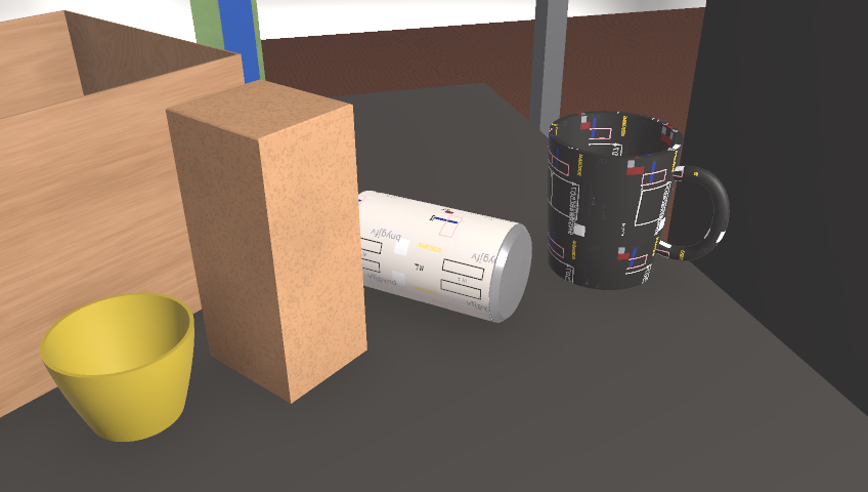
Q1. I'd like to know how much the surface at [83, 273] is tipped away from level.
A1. 90 deg.

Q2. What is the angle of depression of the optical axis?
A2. 29 deg.

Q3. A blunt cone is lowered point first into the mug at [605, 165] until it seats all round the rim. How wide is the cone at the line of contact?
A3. 0.082 metres.

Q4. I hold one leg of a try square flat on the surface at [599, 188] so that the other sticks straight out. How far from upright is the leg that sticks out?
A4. 87 deg.

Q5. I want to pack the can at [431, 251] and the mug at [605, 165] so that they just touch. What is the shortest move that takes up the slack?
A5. 0.031 metres.

